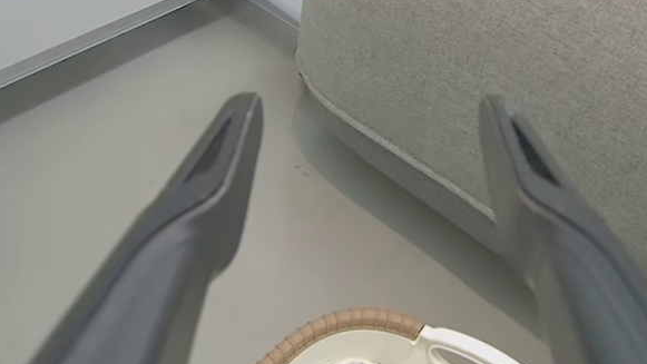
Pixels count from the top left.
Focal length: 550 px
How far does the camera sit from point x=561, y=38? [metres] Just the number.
0.331
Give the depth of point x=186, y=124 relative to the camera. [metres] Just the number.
0.650
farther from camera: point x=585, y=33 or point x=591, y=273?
point x=585, y=33
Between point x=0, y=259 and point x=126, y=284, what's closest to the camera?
point x=126, y=284
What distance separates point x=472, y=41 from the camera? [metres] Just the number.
0.370
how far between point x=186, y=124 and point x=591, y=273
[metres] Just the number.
0.613
